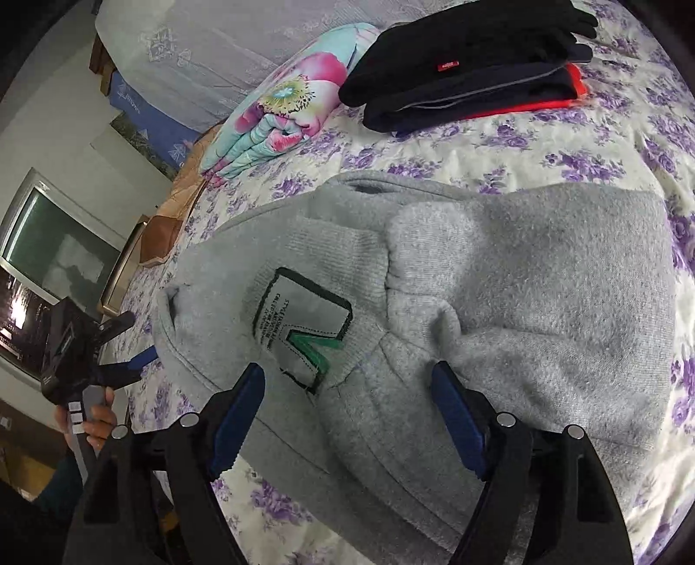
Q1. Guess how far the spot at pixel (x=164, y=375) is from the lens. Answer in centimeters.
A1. About 29.9 cm.

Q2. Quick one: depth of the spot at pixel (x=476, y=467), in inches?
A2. About 2.4 in.

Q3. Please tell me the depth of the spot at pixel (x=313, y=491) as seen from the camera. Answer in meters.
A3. About 0.121 m.

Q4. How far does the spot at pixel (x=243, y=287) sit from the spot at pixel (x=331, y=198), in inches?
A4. About 4.2 in.

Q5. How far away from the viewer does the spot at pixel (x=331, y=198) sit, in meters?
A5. About 0.181 m.

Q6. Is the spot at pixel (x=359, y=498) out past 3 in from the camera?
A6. Yes.

